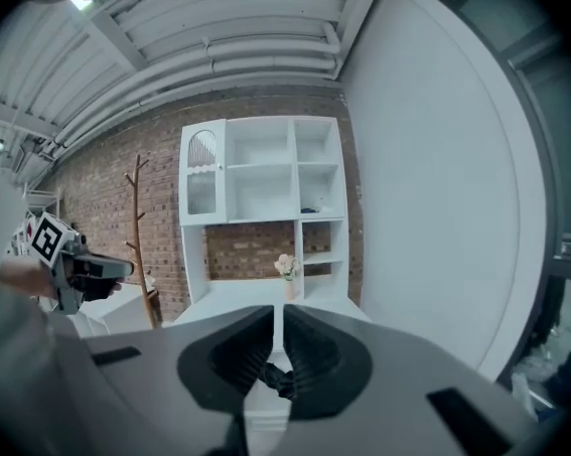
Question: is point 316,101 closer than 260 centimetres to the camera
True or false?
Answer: true

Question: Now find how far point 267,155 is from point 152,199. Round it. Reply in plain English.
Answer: The 3D distance between point 152,199 and point 267,155 comes to 108 centimetres.

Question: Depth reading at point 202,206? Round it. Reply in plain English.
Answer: The image puts point 202,206 at a depth of 80 centimetres.

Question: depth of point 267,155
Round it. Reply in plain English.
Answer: From where the picture was taken, point 267,155 is about 106 centimetres away.

